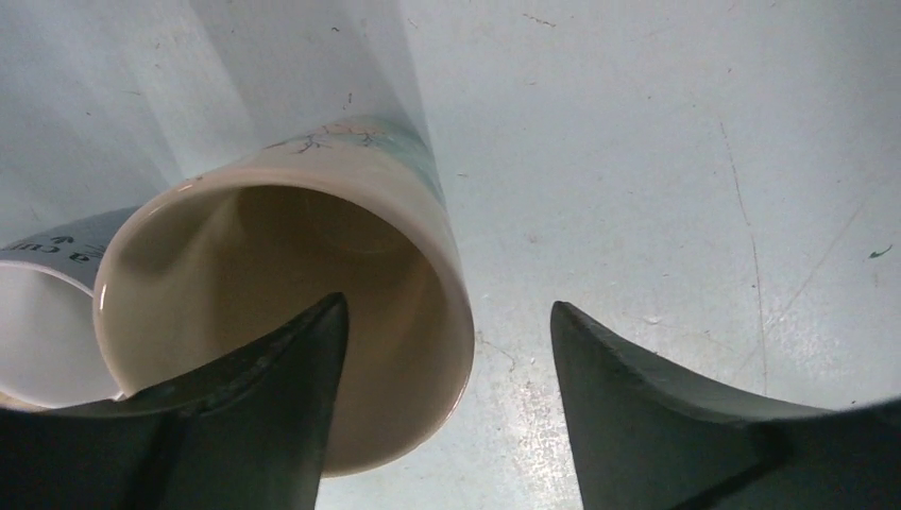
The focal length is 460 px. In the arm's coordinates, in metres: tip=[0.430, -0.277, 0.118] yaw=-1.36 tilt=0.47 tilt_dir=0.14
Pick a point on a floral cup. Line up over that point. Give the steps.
Floral cup: pixel (266, 228)
Spot straight below the gripper: (448, 311)
Gap right in the picture ≈ -0.073 m
Gap up in the picture ≈ 0.013 m
Picture right, in the arm's axes = (cos(yaw), sin(yaw)) = (cos(-1.36), sin(-1.36)) = (0.209, -0.978)
Picture up, in the arm's axes = (-sin(yaw), cos(yaw)) = (0.978, 0.209)
Move = gap right × picture right + gap up × picture up = -0.073 × (0.209, -0.978) + 0.013 × (0.978, 0.209) = (-0.003, 0.074) m
Target = tip + move = (0.430, -0.277) + (-0.003, 0.074) = (0.427, -0.203) m
Distance to move = √((-0.003)² + 0.074²) = 0.074 m
Lined up before the move (within 0.02 m)? 0.074 ≥ 0.02, so no
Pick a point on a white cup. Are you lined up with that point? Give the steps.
White cup: pixel (43, 320)
Spot straight below the gripper: (448, 311)
Gap right in the picture ≈ -0.171 m
Gap up in the picture ≈ -0.024 m
Picture right, in the arm's axes = (cos(yaw), sin(yaw)) = (cos(-1.36), sin(-1.36)) = (0.209, -0.978)
Picture up, in the arm's axes = (-sin(yaw), cos(yaw)) = (0.978, 0.209)
Move = gap right × picture right + gap up × picture up = -0.171 × (0.209, -0.978) + (-0.024) × (0.978, 0.209) = (-0.059, 0.162) m
Target = tip + move = (0.430, -0.277) + (-0.059, 0.162) = (0.371, -0.115) m
Distance to move = √((-0.059)² + 0.162²) = 0.172 m
Lined up (within 0.02 m)? 0.172 ≥ 0.02, so no
